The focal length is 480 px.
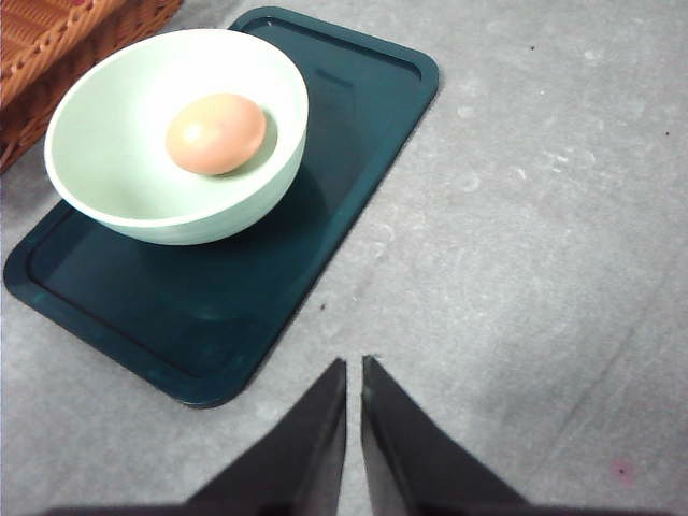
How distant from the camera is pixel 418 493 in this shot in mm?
69

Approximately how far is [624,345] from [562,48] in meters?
0.21

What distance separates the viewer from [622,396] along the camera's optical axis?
0.23 meters

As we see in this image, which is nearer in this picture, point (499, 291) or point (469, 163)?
point (499, 291)

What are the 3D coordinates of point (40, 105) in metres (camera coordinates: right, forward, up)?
(-0.196, 0.306, 0.095)

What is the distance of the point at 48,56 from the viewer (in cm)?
27.2

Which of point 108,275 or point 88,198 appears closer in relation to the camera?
point 88,198

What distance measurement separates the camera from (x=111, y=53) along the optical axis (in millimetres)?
334

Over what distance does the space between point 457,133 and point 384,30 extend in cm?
11.0

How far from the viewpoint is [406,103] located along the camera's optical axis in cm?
31.9

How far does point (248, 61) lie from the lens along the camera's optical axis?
0.914 feet

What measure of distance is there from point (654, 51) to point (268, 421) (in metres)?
0.35

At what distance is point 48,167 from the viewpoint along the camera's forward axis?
235mm

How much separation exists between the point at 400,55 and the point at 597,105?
0.13 metres

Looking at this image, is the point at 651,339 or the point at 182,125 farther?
the point at 182,125

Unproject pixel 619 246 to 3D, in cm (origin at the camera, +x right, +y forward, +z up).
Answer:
(14.5, 26.7, 0.6)

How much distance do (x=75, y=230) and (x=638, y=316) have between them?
315 millimetres

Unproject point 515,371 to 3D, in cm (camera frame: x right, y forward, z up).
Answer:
(8.0, 23.9, -5.6)

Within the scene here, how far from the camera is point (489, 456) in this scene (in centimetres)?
22.2

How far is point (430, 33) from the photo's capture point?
35.5cm

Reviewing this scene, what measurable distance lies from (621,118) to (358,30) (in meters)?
0.19
